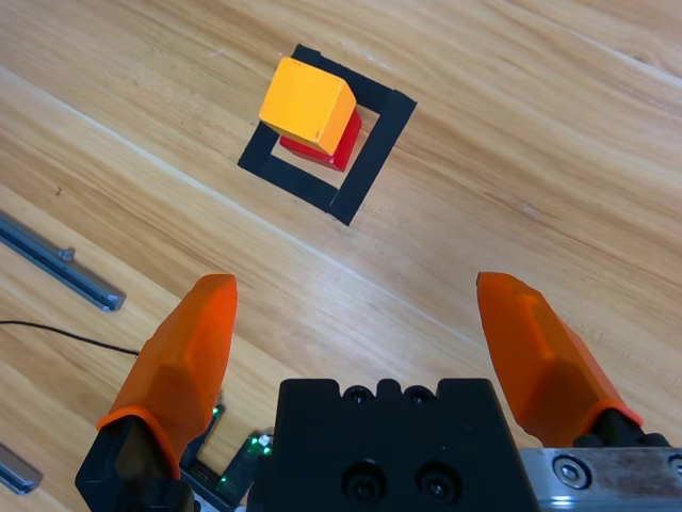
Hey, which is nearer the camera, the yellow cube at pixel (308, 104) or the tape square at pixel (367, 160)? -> The yellow cube
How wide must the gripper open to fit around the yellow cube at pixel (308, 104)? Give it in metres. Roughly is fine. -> Approximately 0.05m
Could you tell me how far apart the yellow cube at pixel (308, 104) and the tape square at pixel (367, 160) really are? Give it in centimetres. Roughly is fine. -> Approximately 8cm
